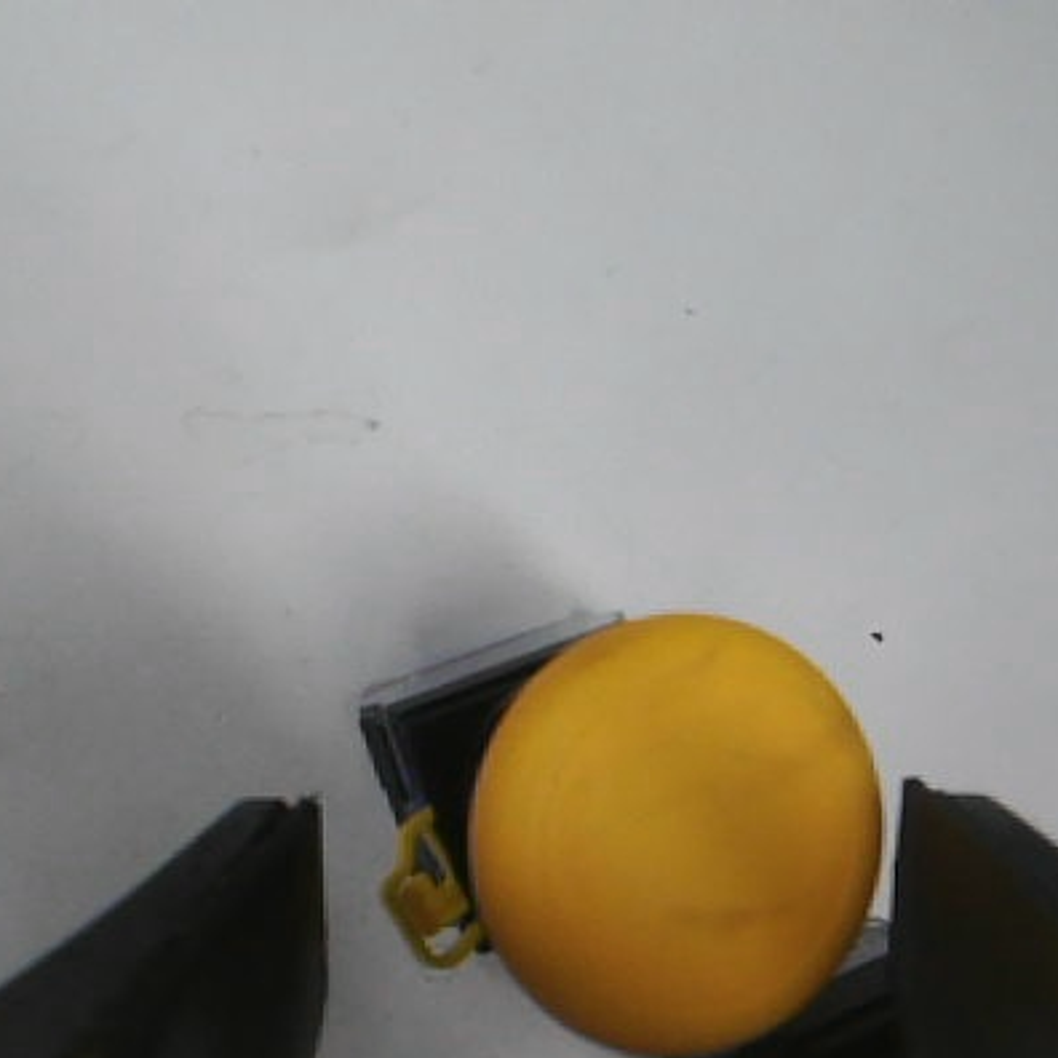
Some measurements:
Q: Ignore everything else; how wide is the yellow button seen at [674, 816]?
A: 3.7 centimeters
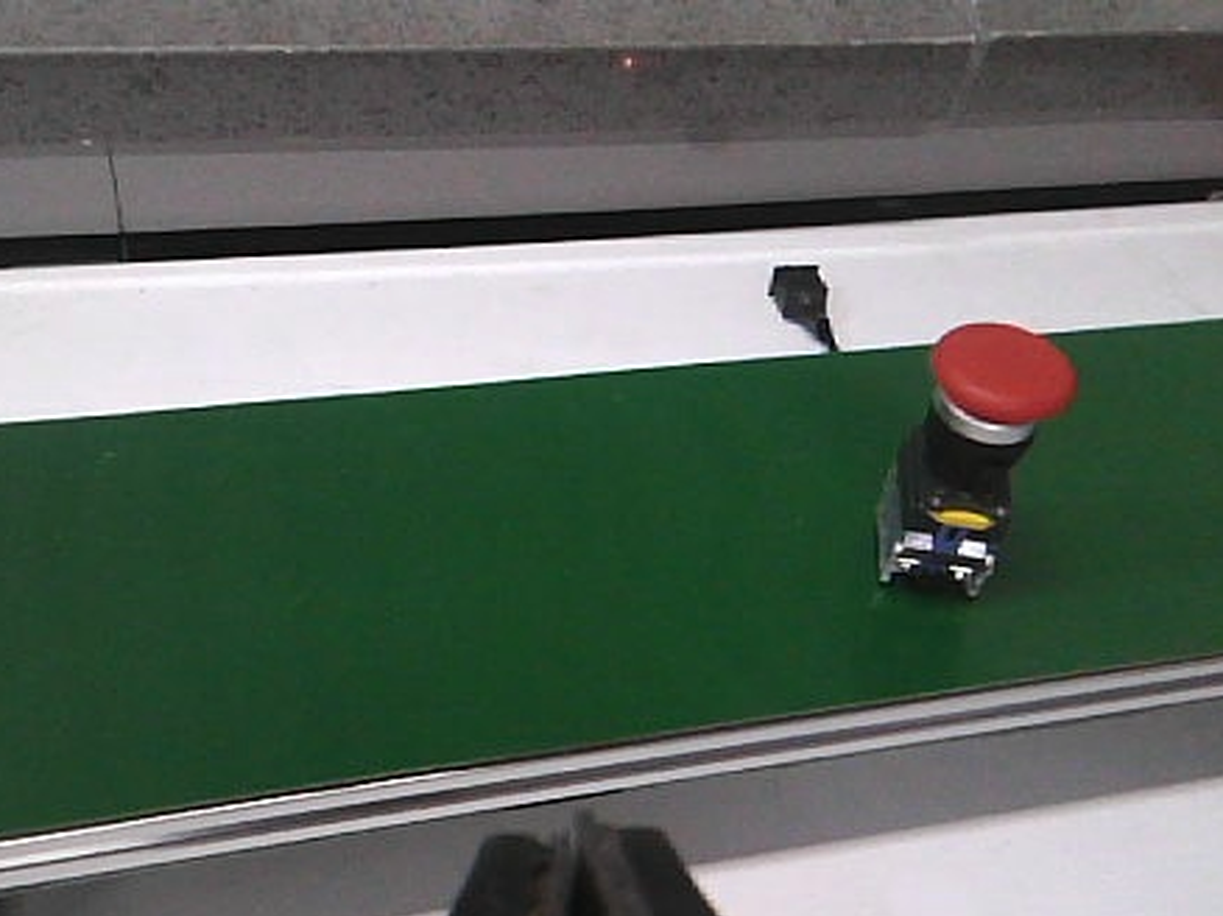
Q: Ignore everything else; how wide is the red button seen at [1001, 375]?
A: 3.7 centimeters
